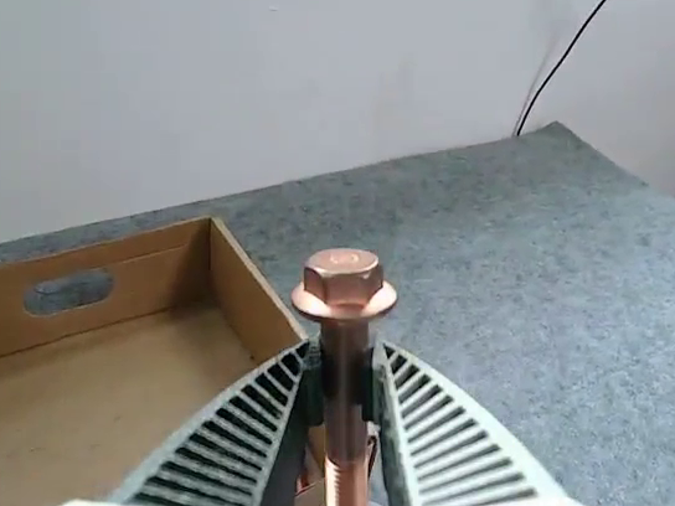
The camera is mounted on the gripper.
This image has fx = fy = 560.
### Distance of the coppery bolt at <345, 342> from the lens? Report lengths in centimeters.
About 11.2 cm from the camera.

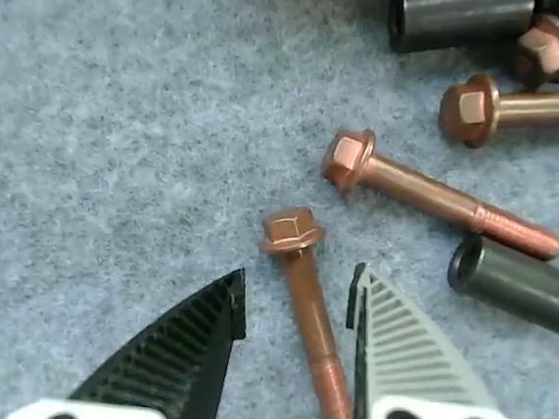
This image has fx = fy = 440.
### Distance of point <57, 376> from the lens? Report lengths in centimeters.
About 13.8 cm from the camera.

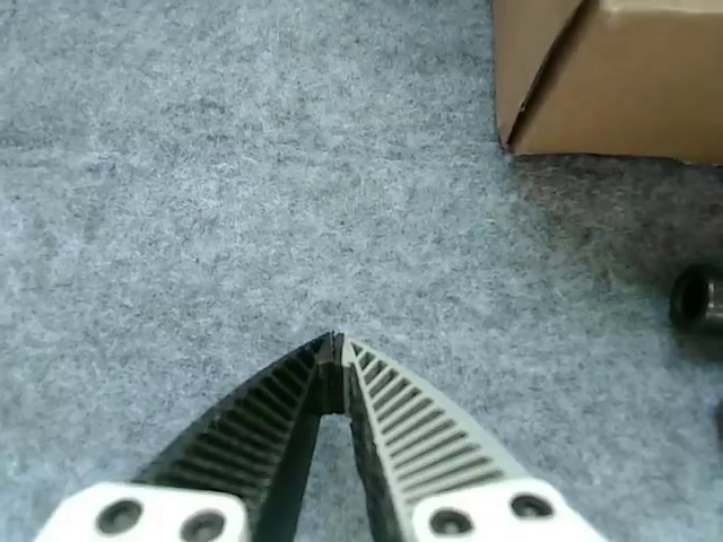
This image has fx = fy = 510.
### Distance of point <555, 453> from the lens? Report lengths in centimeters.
About 12.7 cm from the camera.

